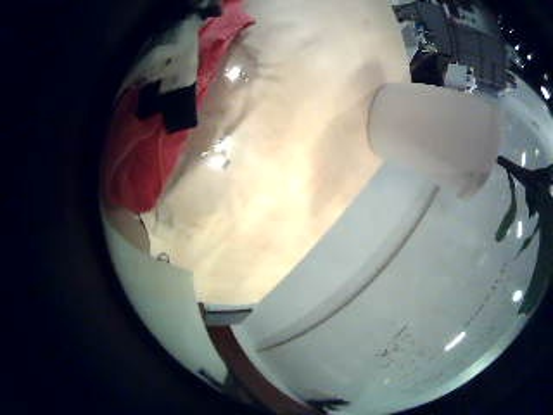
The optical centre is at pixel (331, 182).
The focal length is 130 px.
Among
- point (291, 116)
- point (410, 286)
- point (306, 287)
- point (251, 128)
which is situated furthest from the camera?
point (306, 287)

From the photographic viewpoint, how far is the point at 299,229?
241 millimetres

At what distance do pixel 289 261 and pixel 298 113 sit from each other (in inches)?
12.19

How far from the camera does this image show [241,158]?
122 millimetres

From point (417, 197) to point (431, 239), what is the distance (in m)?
0.24

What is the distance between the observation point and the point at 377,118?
0.656 feet

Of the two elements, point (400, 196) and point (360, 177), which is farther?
point (400, 196)

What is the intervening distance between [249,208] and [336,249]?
0.67m

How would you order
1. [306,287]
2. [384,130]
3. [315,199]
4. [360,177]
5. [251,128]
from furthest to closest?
[306,287] > [360,177] > [315,199] > [384,130] > [251,128]

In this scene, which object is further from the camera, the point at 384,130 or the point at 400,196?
the point at 400,196

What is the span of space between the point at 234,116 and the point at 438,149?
0.789ft

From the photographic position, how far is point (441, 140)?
0.13m

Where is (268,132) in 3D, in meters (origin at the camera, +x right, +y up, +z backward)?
(-0.070, 0.056, -0.129)

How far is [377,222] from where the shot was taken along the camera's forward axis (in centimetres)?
68.3

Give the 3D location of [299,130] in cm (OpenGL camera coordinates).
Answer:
(-4.0, 6.5, -15.3)

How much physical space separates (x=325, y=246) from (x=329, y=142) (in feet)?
2.32

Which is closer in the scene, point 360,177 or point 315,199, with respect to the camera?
point 315,199

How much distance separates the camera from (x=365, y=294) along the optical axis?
528 mm

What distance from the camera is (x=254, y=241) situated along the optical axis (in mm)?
181

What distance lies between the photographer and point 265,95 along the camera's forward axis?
0.11 metres

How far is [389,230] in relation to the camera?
0.64 metres

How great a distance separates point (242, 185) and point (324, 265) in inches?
29.04

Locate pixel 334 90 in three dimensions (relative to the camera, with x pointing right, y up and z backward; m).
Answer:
(0.003, 0.125, -0.153)
